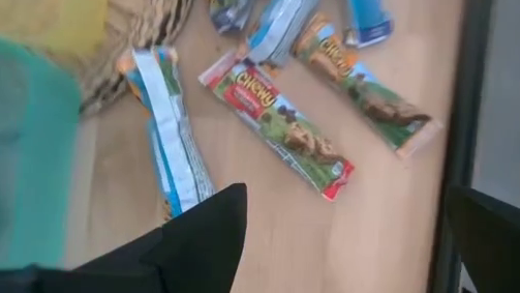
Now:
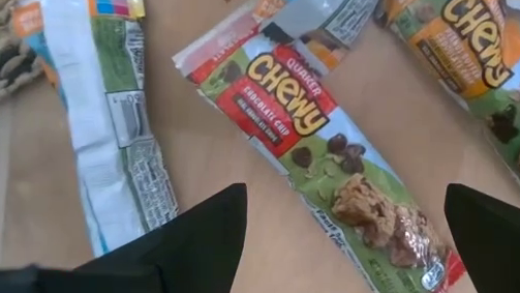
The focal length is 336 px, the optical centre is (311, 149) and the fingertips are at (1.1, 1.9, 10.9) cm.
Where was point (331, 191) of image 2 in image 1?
[282, 132]
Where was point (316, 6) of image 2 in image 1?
[266, 48]
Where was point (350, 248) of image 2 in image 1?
[296, 162]
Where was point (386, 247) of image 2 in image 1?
[313, 155]
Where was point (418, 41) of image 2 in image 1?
[311, 61]
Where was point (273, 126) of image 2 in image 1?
[252, 104]
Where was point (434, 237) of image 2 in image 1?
[334, 150]
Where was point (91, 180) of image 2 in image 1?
[165, 139]
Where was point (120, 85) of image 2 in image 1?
[174, 92]
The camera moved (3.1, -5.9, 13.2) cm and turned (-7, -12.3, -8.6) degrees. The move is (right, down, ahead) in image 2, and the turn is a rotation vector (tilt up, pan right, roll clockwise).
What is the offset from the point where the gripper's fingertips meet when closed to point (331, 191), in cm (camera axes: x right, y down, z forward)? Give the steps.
In image 1: (282, 132)
Lens distortion: small
Without the rotation = (282, 132) rotated by (7, 12.3, 8.6) degrees = (360, 91)
Shift in y = 91 - 191 = -100 px
Pixels from centre = 91 - 149 = -58 px
Depth = (focal length * move down - pixels from centre * move ahead) / shift = (336 * (-5.9) - (-58) * 13.2) / (-100) = (-1982.4 - (-765.6)) / (-100) = -1216.8 / (-100) = 12.2 cm
Right of the camera = (x - centre x) * depth / focal length = (331 - 311) * 12.2 / 336 = 0.7 cm
Down from the camera = (y - centre y) * depth / focal length = (191 - 149) * 12.2 / 336 = 1.5 cm
From the fingertips = (right, down, depth) - fingertips = (0.7, 1.5, 12.2) - (1.1, 1.9, 10.9) = (-0.4, -0.4, 1.3) cm
Between the fingers? maybe
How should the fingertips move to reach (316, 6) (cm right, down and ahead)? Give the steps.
In image 1: (266, 48)
Lens distortion: small
Without the rotation = (266, 48) rotated by (7, 12.3, 8.6) degrees = (357, 1)
Shift in x = 357 - 316 = 41 px
Pixels from centre = 357 - 311 = 46 px
Depth = (focal length * move right - pixels from centre * move ahead) / shift = (336 * 3.1 - 46 * 13.2) / 41 = (1041.6 - 607.2) / 41 = 434.4 / 41 = 10.6 cm
Right of the camera = (x - centre x) * depth / focal length = (316 - 311) * 10.6 / 336 = 0.2 cm
Down from the camera = (y - centre y) * depth / focal length = (6 - 149) * 10.6 / 336 = -4.5 cm
From the fingertips = (right, down, depth) - fingertips = (0.2, -4.5, 10.6) - (1.1, 1.9, 10.9) = (-0.9, -6.4, -0.3) cm
Between the fingers? no
